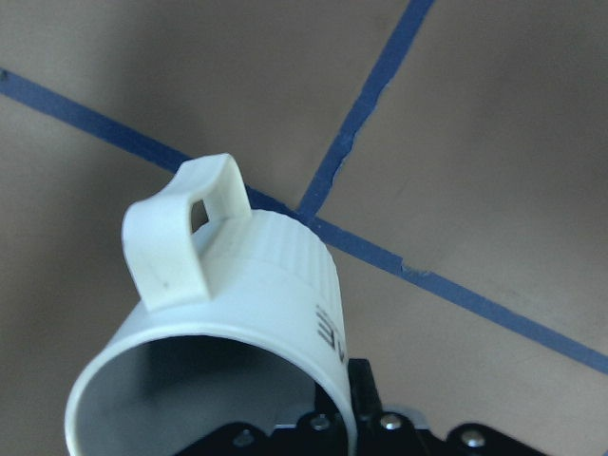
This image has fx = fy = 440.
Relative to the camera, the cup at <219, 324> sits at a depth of 110 millimetres.
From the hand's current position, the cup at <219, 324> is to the left.
